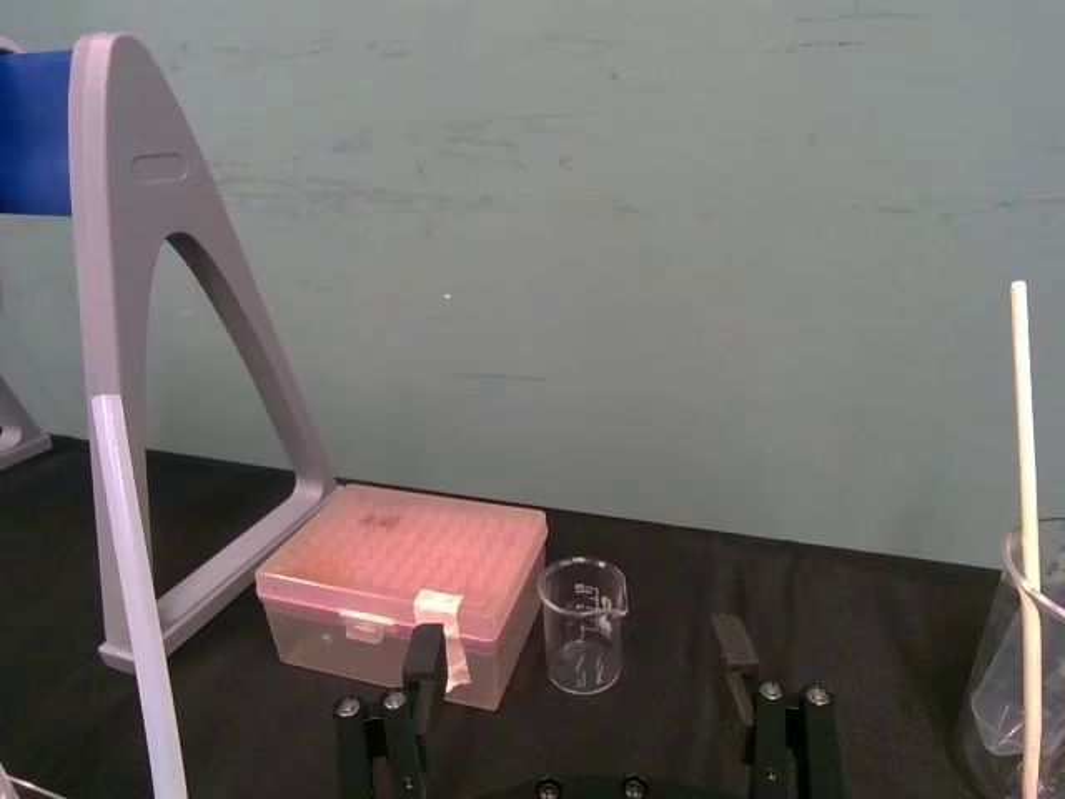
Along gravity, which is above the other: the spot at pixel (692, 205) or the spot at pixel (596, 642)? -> spot at pixel (692, 205)
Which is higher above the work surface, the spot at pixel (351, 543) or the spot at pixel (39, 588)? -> spot at pixel (351, 543)
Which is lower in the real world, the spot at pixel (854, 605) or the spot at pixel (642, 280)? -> spot at pixel (854, 605)
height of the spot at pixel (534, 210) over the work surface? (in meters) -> 0.145
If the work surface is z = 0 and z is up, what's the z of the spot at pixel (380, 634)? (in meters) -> 0.036
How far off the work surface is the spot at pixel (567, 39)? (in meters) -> 0.289
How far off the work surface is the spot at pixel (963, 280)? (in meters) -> 0.094
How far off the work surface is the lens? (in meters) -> 0.241
